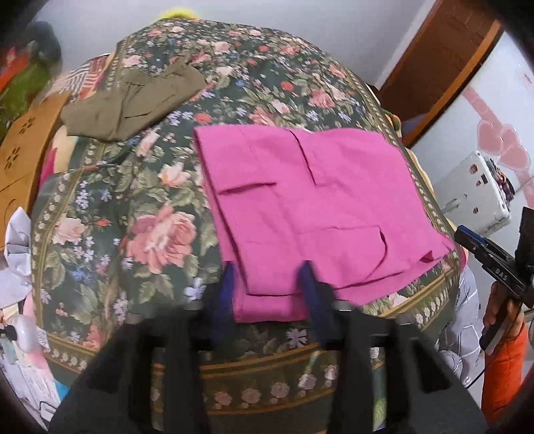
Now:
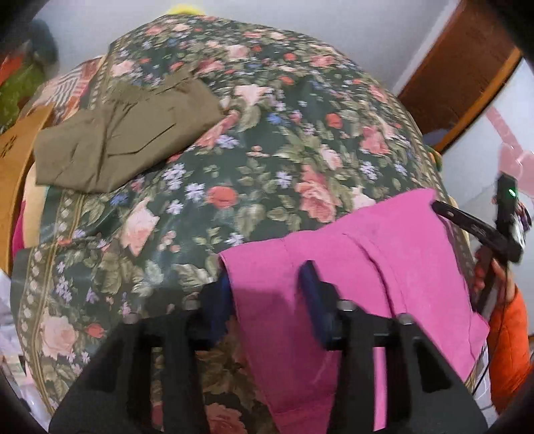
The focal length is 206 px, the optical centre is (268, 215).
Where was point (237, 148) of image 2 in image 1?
[213, 97]
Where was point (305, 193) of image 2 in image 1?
[255, 120]
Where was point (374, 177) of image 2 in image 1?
[316, 119]
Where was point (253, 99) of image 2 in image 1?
[226, 73]
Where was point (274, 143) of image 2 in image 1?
[237, 95]
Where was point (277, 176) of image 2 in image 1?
[237, 109]
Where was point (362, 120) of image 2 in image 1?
[311, 85]
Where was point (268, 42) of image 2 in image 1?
[247, 38]
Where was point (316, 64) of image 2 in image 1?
[284, 52]
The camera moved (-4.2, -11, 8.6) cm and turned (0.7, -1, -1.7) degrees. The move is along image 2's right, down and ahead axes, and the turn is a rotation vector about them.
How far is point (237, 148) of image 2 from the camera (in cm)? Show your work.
Same point in image 1: (213, 97)
Lens distortion: too large to triangulate
Estimated depth ~ 17.3 cm
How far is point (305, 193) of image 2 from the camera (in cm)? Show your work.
Same point in image 1: (255, 120)
Lens distortion: too large to triangulate
Estimated depth ~ 18.0 cm
